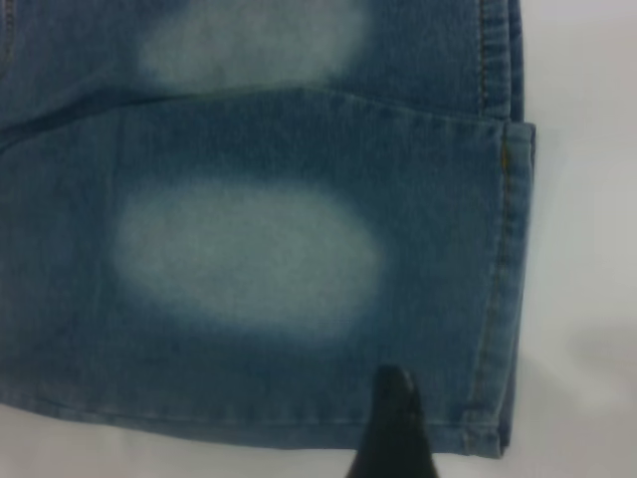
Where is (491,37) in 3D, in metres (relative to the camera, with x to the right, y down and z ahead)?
(0.117, -0.136, 0.402)

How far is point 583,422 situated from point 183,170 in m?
0.31

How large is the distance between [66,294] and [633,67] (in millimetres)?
413

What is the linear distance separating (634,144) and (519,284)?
0.11 meters

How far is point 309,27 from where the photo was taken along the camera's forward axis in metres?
0.43

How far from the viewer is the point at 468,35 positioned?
1.335ft

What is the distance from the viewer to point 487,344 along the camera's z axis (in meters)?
0.37

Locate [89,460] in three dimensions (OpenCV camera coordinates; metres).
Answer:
(-0.162, 0.156, 0.441)

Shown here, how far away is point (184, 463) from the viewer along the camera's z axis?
0.42 meters

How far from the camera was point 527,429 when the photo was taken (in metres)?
0.36

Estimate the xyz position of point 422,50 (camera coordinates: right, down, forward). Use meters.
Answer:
(0.074, -0.132, 0.413)

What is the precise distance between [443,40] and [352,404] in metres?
0.25

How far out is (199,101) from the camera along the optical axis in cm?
44.8

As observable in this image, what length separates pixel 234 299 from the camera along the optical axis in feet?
1.35

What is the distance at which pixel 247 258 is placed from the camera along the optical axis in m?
0.41

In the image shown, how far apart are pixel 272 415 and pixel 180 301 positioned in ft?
0.33

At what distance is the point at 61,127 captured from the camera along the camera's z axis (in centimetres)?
47.8

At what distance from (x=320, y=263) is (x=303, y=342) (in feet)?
0.17

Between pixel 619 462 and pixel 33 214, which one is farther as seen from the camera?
pixel 33 214
